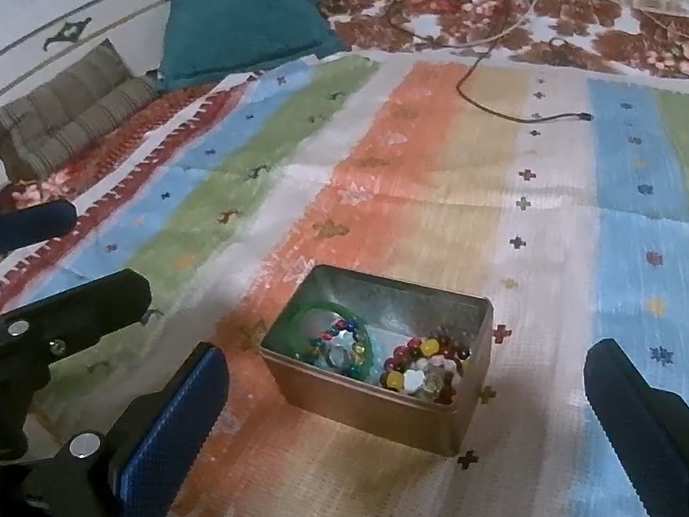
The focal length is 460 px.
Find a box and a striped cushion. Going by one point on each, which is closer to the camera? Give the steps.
Box: at (387, 304), depth ≈ 34.6 cm
Striped cushion: at (35, 132), depth ≈ 63.5 cm
Compare the depths: 34.6 < 63.5
Answer: box
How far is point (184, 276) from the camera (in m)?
0.429
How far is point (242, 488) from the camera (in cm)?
25.5
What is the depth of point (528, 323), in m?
0.364
